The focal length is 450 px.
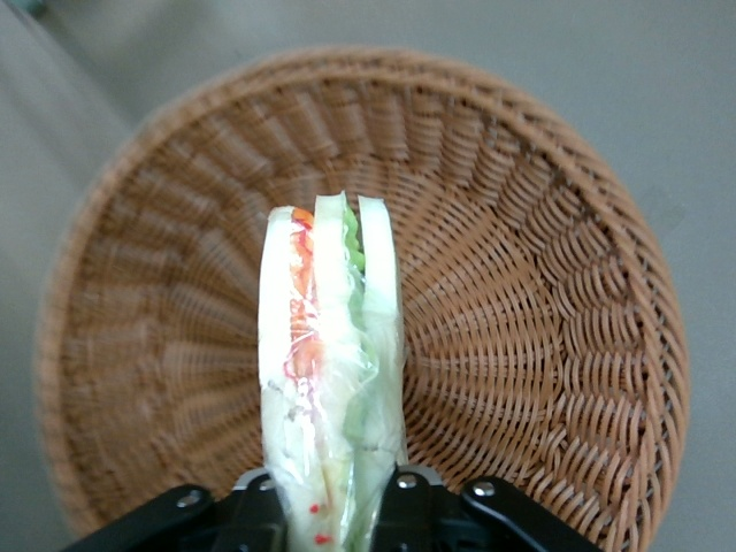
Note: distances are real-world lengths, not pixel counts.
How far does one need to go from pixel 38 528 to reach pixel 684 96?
0.448 meters

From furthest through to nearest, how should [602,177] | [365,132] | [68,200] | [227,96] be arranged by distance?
[68,200] → [365,132] → [227,96] → [602,177]

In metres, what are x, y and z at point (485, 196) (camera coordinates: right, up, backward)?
(0.059, 0.044, -0.228)

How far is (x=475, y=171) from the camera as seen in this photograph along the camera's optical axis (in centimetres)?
22.2

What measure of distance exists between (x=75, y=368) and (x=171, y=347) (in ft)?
0.156

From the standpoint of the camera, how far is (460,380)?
0.762 ft

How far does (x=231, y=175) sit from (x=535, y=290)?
0.170m

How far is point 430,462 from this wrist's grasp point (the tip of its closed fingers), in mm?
95

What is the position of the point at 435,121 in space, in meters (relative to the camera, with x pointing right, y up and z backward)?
(0.030, 0.076, -0.210)

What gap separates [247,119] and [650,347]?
8.11 inches

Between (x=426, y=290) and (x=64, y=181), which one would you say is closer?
(x=426, y=290)

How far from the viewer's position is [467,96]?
0.630 feet

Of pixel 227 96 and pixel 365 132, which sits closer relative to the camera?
pixel 227 96

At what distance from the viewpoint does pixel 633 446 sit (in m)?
0.186

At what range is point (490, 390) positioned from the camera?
0.754ft

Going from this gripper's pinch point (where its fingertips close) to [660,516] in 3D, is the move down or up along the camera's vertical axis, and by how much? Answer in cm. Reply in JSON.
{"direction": "down", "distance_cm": 4.2}

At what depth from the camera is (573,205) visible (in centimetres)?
19.4

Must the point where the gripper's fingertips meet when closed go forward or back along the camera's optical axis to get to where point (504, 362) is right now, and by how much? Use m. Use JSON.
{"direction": "forward", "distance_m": 0.066}

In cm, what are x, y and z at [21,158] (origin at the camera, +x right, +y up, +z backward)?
(-22.1, 7.9, -28.0)

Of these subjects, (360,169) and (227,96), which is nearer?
(227,96)

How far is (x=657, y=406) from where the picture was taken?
179mm

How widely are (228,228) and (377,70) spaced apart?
0.116 m

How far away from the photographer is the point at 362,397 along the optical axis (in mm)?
121

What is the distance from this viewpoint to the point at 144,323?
0.806ft

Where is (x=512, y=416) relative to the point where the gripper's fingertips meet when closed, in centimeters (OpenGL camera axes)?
(8.4, -1.6, -6.4)

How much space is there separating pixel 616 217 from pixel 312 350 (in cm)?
13.9

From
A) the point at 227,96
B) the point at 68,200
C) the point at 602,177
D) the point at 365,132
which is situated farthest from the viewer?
the point at 68,200
